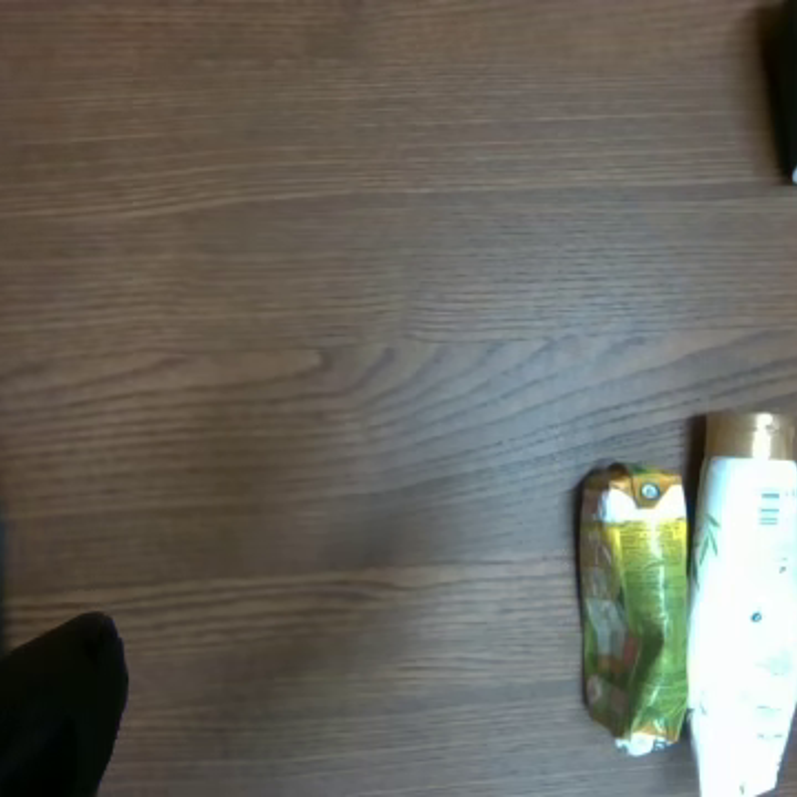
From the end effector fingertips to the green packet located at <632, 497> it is 27.7cm.
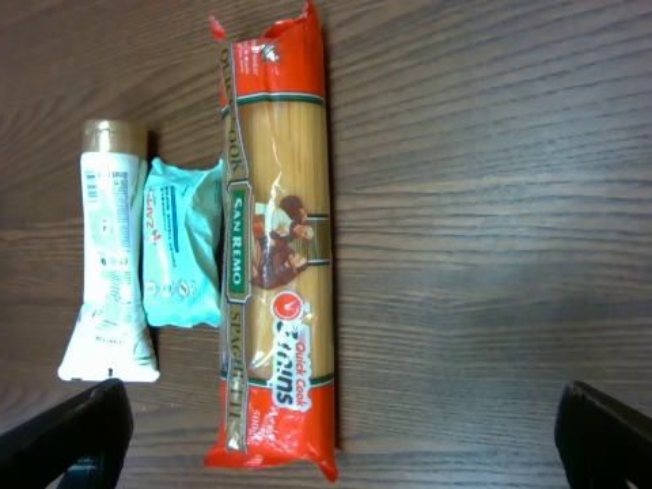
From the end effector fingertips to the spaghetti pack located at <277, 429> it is 20.6cm.
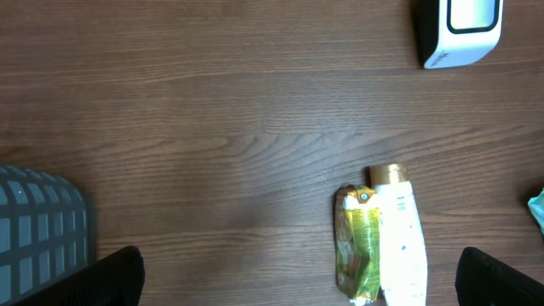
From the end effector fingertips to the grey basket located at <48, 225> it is 30.0cm.
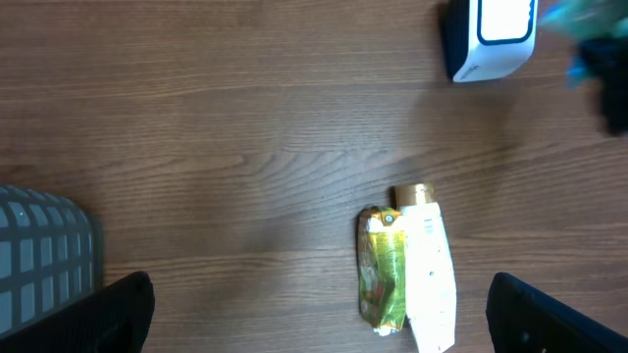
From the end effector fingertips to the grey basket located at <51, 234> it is 30.1cm.
